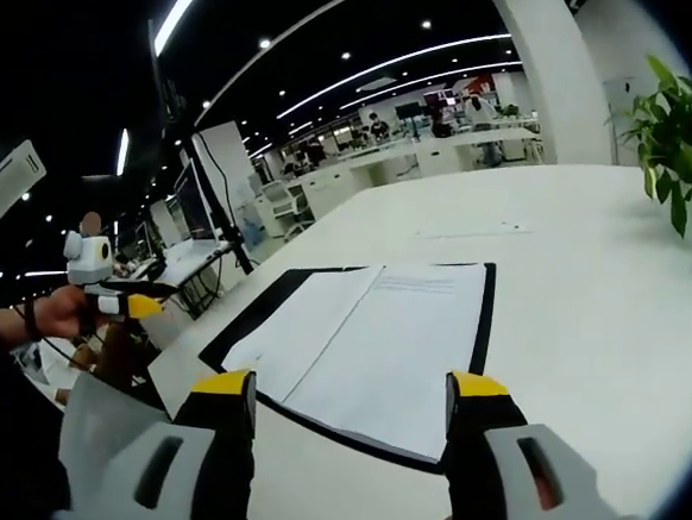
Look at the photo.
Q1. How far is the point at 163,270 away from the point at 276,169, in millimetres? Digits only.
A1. 5028

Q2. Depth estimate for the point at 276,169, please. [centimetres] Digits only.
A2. 522.2

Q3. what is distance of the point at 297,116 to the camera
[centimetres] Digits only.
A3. 518.0

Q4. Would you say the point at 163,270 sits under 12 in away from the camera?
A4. No

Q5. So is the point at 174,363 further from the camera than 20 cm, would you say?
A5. Yes

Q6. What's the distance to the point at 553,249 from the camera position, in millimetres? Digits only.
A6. 321

